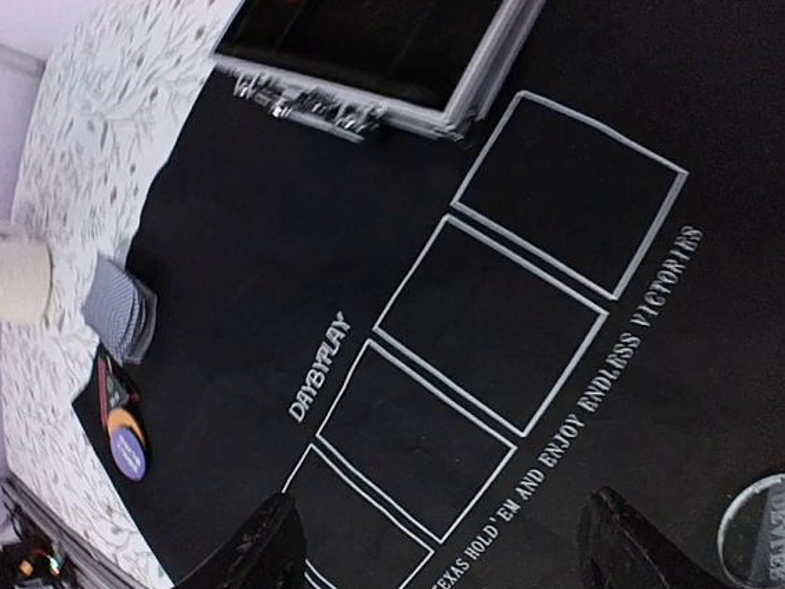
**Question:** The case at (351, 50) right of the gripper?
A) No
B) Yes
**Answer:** A)

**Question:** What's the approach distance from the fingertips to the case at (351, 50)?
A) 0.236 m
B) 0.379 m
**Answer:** A)

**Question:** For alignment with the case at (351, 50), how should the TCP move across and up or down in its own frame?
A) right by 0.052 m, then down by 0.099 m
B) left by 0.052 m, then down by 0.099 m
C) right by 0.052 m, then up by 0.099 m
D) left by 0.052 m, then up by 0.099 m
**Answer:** D)

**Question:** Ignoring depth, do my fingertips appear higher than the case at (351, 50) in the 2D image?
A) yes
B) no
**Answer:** B)

